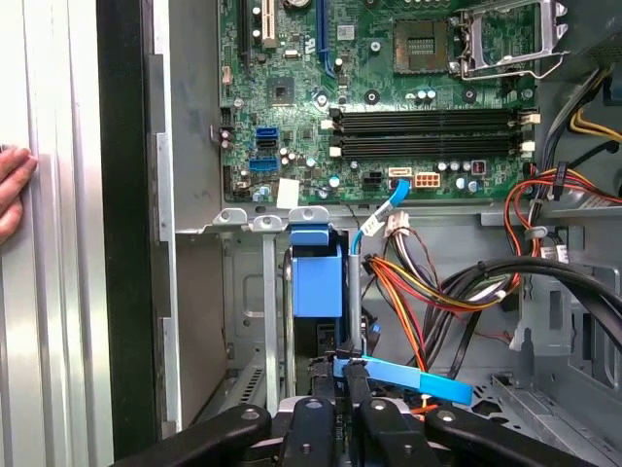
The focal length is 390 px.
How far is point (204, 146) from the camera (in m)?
0.272
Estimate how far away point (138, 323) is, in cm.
15.6
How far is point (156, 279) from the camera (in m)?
0.158
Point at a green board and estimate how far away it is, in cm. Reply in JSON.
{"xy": [360, 24], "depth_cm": 30.3}
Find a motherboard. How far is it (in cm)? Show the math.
Location: (346, 97)
Endpoints: (221, 102), (535, 102)
Size in pixels = 535 - 221 = 314 px
Actual size ≈ 24.6 cm
Distance from the camera = focal length · actual size / size in pixels = 390 · 24.6 / 314 = 30.6 cm
